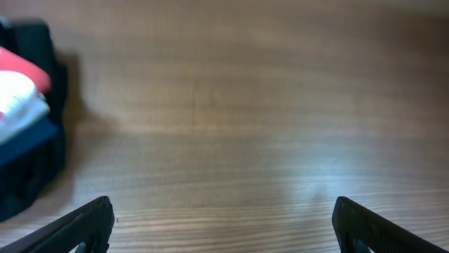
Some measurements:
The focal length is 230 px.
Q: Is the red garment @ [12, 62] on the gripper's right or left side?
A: left
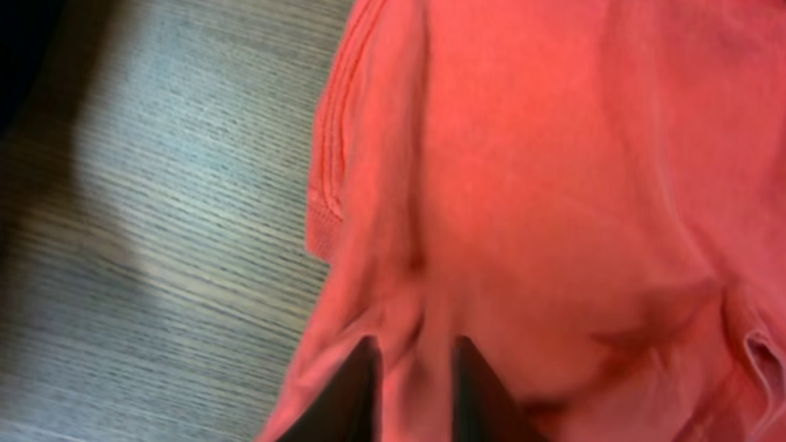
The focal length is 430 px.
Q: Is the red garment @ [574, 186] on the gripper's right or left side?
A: right
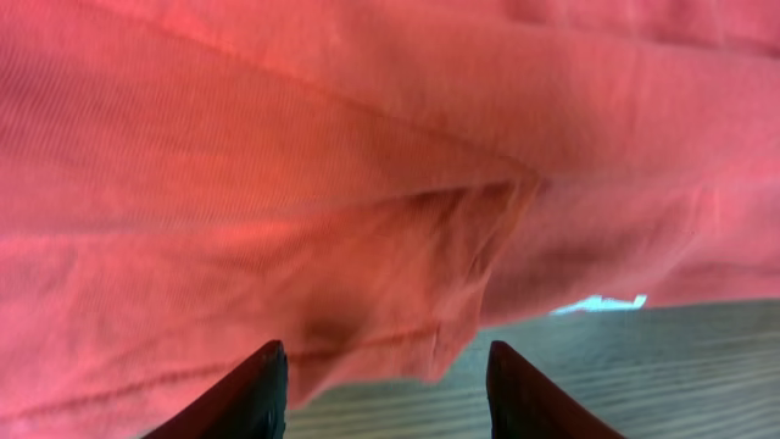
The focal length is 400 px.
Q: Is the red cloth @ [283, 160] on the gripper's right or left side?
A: left
